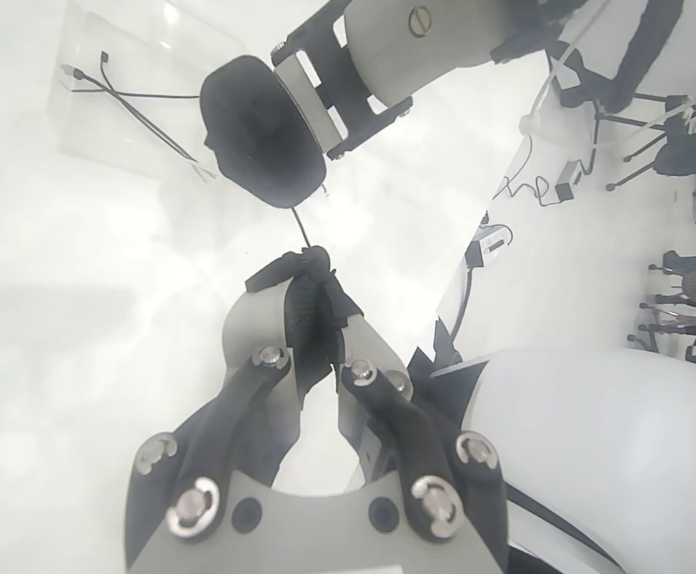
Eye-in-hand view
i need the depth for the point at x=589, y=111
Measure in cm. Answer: 244.8cm from the camera.
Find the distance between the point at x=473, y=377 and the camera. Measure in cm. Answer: Around 55.8cm.
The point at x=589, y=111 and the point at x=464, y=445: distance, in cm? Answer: Best guess: 319.1cm.
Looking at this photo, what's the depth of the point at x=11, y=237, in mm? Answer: Depth: 172mm.
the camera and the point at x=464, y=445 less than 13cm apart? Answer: Yes.
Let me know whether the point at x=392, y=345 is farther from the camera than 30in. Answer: No.
